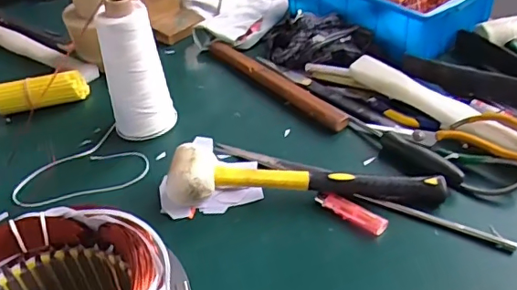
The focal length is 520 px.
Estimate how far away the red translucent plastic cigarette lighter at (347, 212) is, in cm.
52.5
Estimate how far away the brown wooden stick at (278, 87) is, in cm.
72.3
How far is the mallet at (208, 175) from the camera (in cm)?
54.3
